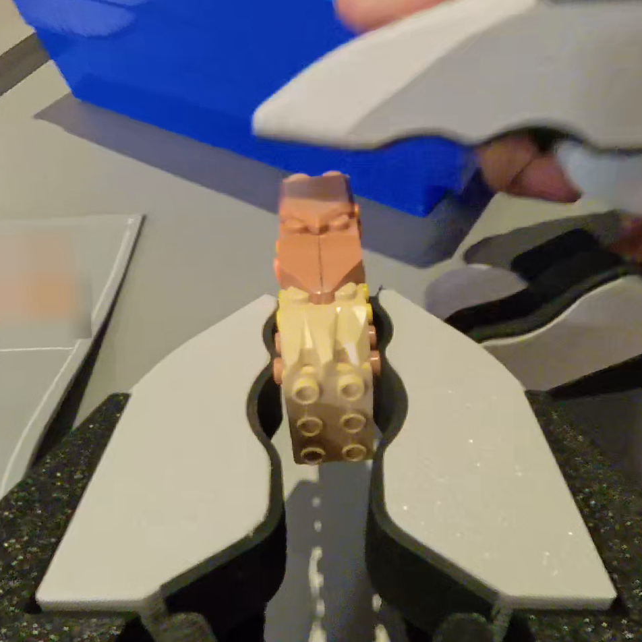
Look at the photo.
In the real scene, pixel 117,540 and pixel 160,37 are separated by 27 cm, point to point.
The distance from the camera to pixel 371,601 exceeds that to pixel 215,570 by 10 cm.
Checking pixel 117,540 against pixel 160,37, the one with less depth is pixel 117,540.
When pixel 641,438 and pixel 597,205 are compared by distance to the camera, the closer is pixel 641,438.
Pixel 387,247 sits 27 cm from the camera.
